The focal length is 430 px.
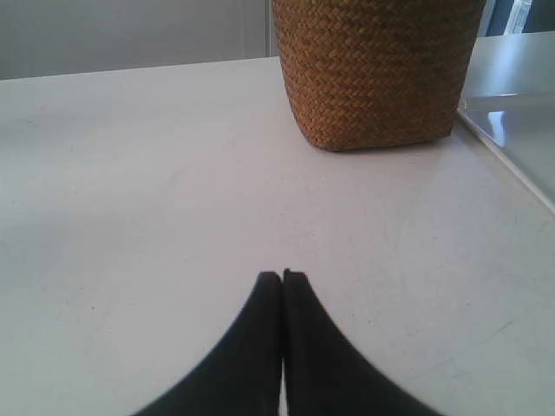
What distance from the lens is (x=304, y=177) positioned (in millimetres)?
438

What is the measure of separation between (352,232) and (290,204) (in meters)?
0.065

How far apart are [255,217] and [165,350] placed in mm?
146

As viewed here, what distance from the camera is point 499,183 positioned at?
42.4 centimetres

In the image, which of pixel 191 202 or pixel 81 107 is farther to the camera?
pixel 81 107

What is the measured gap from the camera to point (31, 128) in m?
0.528

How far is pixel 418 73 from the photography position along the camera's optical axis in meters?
0.402

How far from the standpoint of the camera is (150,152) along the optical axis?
48.0 centimetres

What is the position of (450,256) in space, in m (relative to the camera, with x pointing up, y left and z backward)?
(-0.054, -0.139, -0.341)

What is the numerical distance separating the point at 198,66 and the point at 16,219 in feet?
1.409

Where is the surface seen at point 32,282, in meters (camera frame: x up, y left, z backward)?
(-0.069, 0.179, -0.318)

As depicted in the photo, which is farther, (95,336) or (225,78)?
(225,78)

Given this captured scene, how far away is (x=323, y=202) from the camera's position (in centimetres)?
40.2

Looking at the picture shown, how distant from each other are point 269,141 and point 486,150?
0.798 feet

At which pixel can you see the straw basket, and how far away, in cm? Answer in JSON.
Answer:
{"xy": [373, 70], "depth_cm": 39.6}

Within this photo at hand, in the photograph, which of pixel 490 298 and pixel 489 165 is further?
pixel 489 165

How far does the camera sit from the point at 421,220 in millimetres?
379

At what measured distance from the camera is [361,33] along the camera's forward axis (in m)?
0.371
